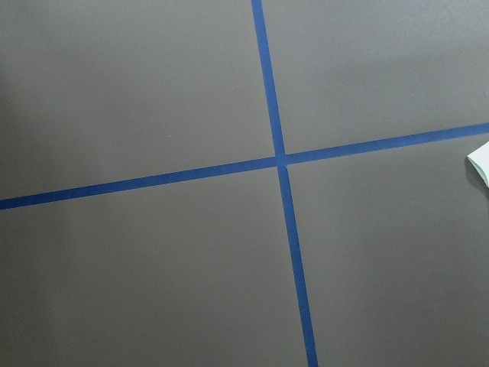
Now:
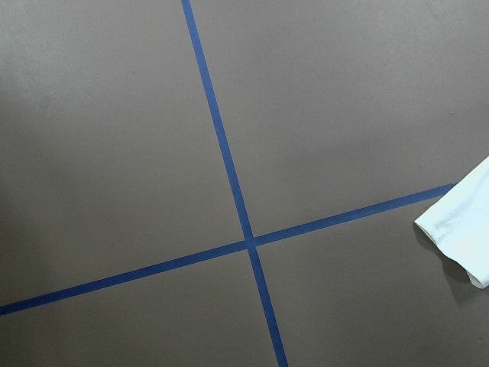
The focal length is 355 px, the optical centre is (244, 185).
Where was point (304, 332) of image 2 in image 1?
[328, 261]
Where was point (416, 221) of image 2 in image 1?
[469, 156]
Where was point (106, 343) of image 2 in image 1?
[114, 250]
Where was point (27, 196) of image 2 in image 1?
[33, 81]
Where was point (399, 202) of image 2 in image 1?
[453, 133]
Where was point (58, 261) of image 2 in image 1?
[65, 158]
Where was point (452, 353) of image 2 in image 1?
[482, 299]
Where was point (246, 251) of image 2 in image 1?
[275, 168]
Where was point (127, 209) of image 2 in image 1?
[146, 107]
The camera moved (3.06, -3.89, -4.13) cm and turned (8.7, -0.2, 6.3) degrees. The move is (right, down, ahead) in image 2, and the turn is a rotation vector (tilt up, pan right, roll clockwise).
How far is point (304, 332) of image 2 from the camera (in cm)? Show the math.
Same point in image 1: (328, 261)
Lens distortion: small
With the camera's turn undone = (328, 261) rotated by (-8.7, 0.2, -6.3) degrees = (344, 309)
Parallax in x = 344 − 304 = 40 px
Pixels from centre = 344 − 244 = 100 px
Depth = (focal length × move right − pixels from centre × move ahead) ÷ parallax = (355 × 3.06 − 100 × (-4.13)) ÷ 40 = (1086.3 − (-413)) ÷ 40 = 1499.3 ÷ 40 = 37.5 cm
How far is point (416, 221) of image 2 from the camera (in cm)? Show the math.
Same point in image 1: (469, 156)
Lens distortion: small
With the camera's turn undone = (469, 156) rotated by (-8.7, 0.2, -6.3) degrees = (468, 185)
Parallax in x = 468 − 416 = 52 px
Pixels from centre = 468 − 244 = 224 px
Depth = (focal length × move right − pixels from centre × move ahead) ÷ parallax = (355 × 3.06 − 224 × (-4.13)) ÷ 52 = (1086.3 − (-925.12)) ÷ 52 = 2011.42 ÷ 52 = 38.7 cm
